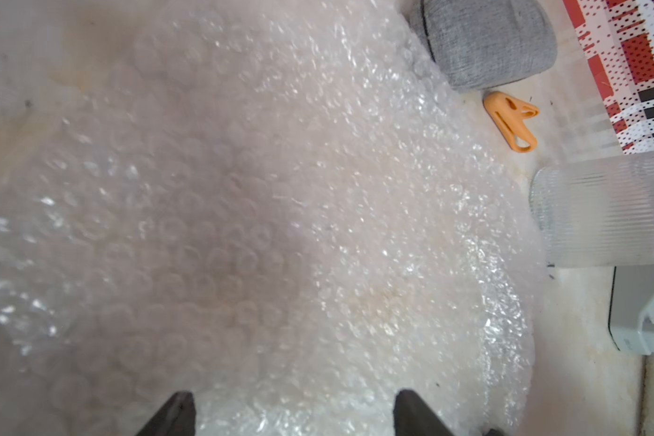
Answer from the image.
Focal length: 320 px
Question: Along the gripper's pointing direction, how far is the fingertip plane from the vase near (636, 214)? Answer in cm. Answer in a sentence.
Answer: The forward distance from the fingertips along the approach axis to the vase near (636, 214) is 15.0 centimeters.

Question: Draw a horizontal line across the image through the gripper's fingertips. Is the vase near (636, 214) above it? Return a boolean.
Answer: True.

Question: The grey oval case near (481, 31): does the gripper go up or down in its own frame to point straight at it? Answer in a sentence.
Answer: For pointing at the grey oval case near (481, 31), the required vertical shift in the gripper frame is up.

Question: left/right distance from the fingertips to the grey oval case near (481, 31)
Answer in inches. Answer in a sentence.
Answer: Relative to the jaws, the side-to-side position of the grey oval case near (481, 31) is 4.2 inches to the right.

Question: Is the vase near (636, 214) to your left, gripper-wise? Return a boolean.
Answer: False

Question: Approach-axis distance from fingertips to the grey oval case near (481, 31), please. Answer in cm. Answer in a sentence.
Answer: Moving straight along its axis, the tool tip reaches the level of the grey oval case near (481, 31) after 14.1 centimeters.

